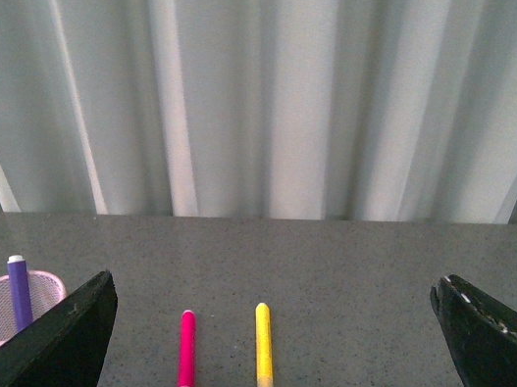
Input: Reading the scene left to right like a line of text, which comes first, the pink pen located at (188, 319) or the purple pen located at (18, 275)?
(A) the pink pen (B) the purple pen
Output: B
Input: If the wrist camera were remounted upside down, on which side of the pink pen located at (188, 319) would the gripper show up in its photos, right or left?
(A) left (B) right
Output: A
